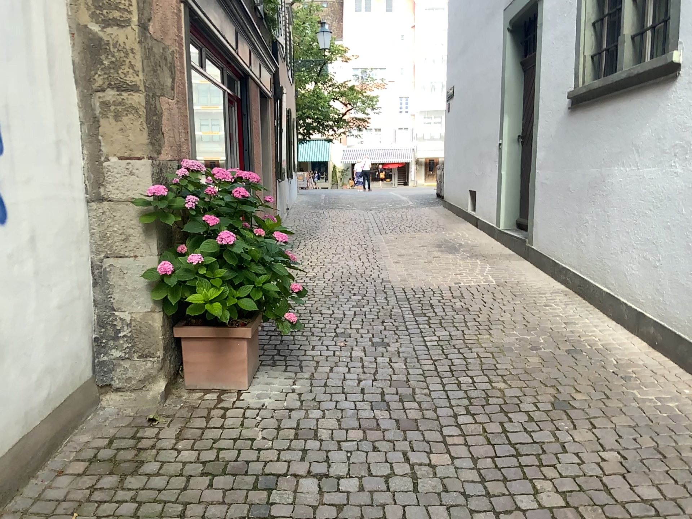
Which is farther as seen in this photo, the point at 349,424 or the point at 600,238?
the point at 600,238

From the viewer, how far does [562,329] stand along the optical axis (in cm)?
433

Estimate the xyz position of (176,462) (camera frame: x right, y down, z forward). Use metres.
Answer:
(-0.75, 0.92, 2.62)

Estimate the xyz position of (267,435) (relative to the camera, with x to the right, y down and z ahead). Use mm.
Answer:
(-362, 874, 2869)

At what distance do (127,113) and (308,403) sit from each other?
1827mm

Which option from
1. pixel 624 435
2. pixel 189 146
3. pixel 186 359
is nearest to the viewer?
pixel 624 435

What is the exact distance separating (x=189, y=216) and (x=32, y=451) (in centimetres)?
136

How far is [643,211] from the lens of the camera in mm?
4043

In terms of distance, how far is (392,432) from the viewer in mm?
2920

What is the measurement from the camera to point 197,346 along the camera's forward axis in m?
3.41

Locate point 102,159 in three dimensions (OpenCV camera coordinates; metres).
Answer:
(-1.23, -0.52, 2.98)

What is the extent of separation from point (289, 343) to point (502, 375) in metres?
1.49

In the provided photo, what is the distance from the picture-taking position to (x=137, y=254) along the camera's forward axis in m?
3.10

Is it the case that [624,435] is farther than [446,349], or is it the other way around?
[446,349]

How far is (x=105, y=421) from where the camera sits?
299 centimetres

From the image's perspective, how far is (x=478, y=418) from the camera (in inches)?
119

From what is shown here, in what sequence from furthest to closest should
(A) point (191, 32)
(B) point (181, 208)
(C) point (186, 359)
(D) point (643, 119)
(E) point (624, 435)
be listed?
(A) point (191, 32)
(D) point (643, 119)
(C) point (186, 359)
(B) point (181, 208)
(E) point (624, 435)

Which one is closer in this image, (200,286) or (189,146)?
(200,286)

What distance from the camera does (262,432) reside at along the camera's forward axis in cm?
289

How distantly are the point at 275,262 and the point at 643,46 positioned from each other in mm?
2986

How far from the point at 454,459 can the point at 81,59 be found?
105 inches

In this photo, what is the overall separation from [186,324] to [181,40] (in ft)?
5.69

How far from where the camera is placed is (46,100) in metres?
2.62
